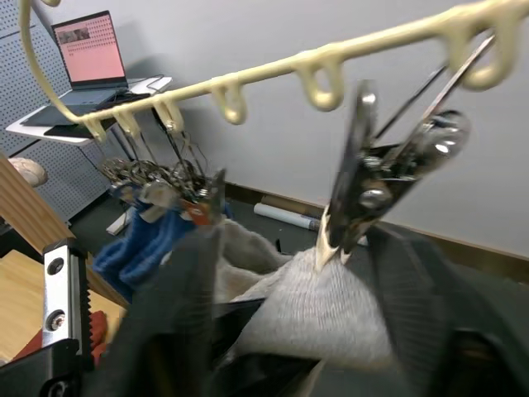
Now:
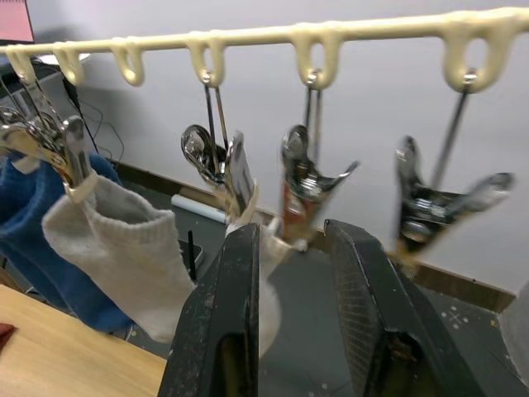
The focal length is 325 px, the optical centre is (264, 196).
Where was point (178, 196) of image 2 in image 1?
[261, 204]
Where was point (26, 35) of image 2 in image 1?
[118, 72]
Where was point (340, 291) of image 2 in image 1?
on the gripper
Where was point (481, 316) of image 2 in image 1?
out of view
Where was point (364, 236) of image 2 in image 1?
on the gripper
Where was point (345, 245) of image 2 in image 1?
on the gripper
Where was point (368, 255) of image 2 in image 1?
on the gripper
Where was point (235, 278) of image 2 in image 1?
on the gripper
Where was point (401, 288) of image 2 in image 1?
on the gripper
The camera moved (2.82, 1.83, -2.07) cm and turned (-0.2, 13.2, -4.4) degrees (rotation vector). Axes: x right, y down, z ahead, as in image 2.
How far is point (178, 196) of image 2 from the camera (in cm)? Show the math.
Same point in image 1: (261, 204)
Lens distortion: small
Corrected for the turn = (261, 204) rotated by (0.2, -13.2, 4.4) degrees = (184, 200)
Shift in x = 184 − 178 = 6 px, too small to triangulate
Estimated depth ≈ 139.0 cm
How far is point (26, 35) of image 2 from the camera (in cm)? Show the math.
Same point in image 1: (118, 72)
Lens distortion: small
Corrected for the turn = (118, 72) rotated by (0.2, -13.2, 4.4) degrees = (28, 37)
Shift in x = 28 − 26 = 2 px, too small to triangulate
Estimated depth ≈ 104.3 cm
